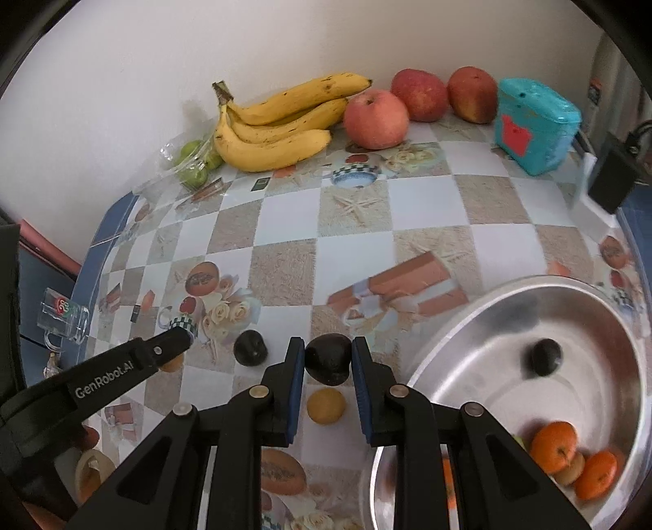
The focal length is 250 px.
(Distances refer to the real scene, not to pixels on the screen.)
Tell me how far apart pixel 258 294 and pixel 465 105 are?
32.4 centimetres

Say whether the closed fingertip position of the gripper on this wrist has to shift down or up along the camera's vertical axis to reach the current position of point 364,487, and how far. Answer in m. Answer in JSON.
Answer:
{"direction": "down", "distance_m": 0.080}

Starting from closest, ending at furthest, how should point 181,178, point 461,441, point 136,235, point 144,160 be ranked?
point 461,441 < point 181,178 < point 136,235 < point 144,160

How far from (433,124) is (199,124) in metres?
0.394

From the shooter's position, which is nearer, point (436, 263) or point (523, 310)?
point (523, 310)

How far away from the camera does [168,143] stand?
0.377m

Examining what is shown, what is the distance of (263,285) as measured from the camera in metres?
0.220

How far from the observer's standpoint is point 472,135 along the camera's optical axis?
0.738 feet

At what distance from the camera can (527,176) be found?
0.182 m

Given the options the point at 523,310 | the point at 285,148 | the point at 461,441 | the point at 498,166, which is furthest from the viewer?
the point at 285,148

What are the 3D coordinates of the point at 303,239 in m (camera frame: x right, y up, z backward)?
(-0.019, 0.037, -0.225)

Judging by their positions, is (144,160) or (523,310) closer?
(523,310)

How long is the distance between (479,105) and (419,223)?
0.637 ft

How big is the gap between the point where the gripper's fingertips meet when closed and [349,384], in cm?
5.3

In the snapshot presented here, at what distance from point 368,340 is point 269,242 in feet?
0.435

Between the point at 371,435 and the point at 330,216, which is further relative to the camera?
the point at 330,216

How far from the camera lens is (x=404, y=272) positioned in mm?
185

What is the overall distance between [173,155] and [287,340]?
0.441 metres

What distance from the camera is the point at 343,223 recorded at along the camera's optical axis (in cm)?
21.9

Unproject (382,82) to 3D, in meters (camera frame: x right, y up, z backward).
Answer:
(0.085, 0.293, -0.279)

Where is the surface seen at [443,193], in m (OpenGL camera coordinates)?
(0.109, 0.079, -0.201)

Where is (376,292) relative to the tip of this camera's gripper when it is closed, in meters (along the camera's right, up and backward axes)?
(0.038, 0.027, -0.056)

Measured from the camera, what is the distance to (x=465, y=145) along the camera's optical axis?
0.220m

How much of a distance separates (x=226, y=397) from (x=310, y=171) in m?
0.246

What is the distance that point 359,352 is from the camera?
0.330ft

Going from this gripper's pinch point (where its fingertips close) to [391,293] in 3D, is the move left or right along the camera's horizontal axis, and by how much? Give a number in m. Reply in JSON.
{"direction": "right", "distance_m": 0.048}

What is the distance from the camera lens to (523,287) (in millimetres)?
120
